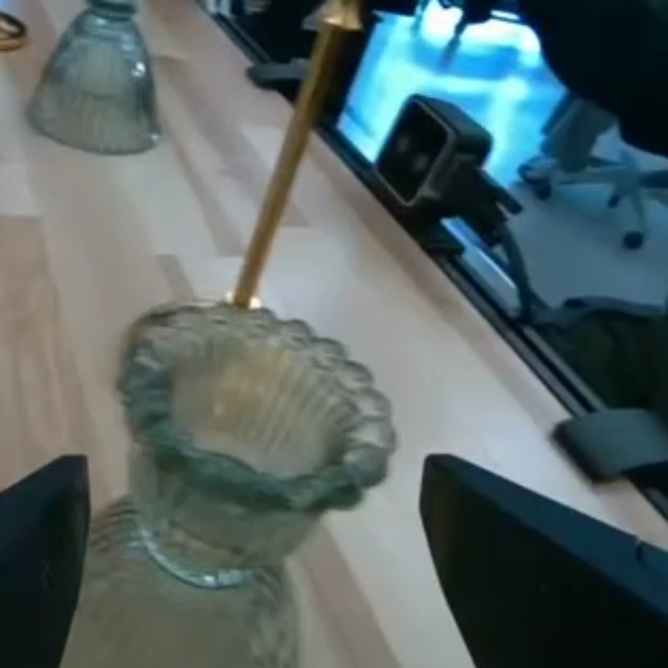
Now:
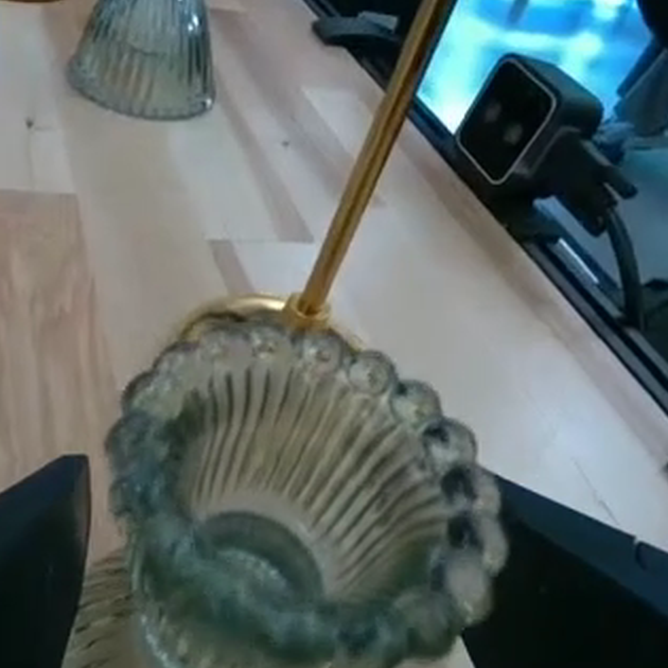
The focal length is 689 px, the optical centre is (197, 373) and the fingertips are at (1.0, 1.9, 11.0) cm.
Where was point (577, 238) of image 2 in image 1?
[479, 250]
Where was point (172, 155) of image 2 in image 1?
[124, 184]
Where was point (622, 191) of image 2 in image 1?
[511, 208]
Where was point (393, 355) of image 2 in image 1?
[309, 322]
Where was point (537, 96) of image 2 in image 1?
[438, 129]
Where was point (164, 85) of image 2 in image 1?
[114, 124]
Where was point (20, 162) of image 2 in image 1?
out of view
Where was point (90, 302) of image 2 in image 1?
[54, 307]
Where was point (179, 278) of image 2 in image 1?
[132, 287]
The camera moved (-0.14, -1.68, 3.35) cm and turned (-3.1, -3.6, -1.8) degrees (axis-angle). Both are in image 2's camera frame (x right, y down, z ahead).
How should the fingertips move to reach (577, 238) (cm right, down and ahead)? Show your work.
In image 1: (479, 250)
Lens distortion: small, but there's too little parallax to triangulate reliably
Estimated depth ~ 30.4 cm
Right of the camera = (x - centre x) * depth / focal length = (577 - 197) * 30.4 / 689 = 16.8 cm
Down from the camera = (y - centre y) * depth / focal length = (238 - 373) * 30.4 / 689 = -6.0 cm
Offset = (right, down, depth) - fingertips = (16.8, -6.0, 30.4) - (1.0, 1.9, 11.0) = (15.8, -7.9, 19.4) cm
Between the fingers? no
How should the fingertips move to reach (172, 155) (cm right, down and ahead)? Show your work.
In image 1: (124, 184)
Lens distortion: small, but there's too little parallax to triangulate reliably
Estimated depth ~ 29.9 cm
Right of the camera = (x - centre x) * depth / focal length = (172 - 197) * 29.9 / 689 = -1.1 cm
Down from the camera = (y - centre y) * depth / focal length = (155 - 373) * 29.9 / 689 = -9.5 cm
Offset = (right, down, depth) - fingertips = (-1.1, -9.5, 29.9) - (1.0, 1.9, 11.0) = (-2.1, -11.4, 18.9) cm
Between the fingers? no
